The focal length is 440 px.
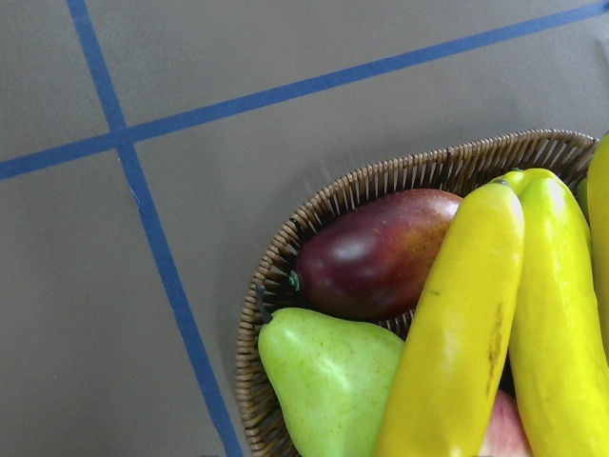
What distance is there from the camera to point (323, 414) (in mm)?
193

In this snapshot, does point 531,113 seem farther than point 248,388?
Yes

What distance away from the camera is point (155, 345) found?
255mm

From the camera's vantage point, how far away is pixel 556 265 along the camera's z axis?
17.0 centimetres

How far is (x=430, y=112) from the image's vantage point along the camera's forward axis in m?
0.312

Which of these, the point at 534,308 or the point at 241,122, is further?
the point at 241,122

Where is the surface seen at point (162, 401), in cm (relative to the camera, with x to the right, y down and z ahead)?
(-8.2, 10.0, 25.2)

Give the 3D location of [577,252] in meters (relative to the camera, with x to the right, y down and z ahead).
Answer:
(0.108, 0.010, 0.173)

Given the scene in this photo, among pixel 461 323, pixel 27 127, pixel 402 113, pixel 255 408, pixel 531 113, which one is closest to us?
pixel 461 323

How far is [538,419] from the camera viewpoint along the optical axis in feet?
0.539

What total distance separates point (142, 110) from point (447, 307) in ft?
0.686

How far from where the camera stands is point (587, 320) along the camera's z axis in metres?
0.166

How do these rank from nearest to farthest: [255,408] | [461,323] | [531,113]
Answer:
[461,323], [255,408], [531,113]

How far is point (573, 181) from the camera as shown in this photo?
0.286 meters

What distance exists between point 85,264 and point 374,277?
0.163 m

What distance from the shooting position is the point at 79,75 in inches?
10.24

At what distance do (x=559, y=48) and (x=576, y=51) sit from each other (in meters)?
0.016

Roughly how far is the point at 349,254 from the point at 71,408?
175 millimetres

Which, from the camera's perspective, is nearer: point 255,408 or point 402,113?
point 255,408

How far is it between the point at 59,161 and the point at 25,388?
127 millimetres

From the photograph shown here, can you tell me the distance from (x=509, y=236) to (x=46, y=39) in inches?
10.75

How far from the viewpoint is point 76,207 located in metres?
0.253

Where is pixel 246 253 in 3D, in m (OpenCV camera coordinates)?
(-0.036, 0.016, 0.272)
